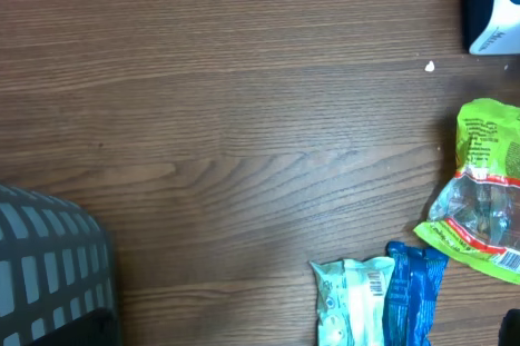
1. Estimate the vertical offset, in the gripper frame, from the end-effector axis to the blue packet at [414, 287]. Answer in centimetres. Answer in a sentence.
For the arm to point straight at the blue packet at [414, 287], its up/down shift in the gripper frame is 16.1 centimetres down.
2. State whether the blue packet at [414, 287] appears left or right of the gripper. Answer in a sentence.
Measured against the claw, the blue packet at [414, 287] lies right.
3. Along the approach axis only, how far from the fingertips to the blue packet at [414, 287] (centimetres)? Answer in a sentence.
The fingertips would draw even with the blue packet at [414, 287] after a forward move of 21.2 centimetres.
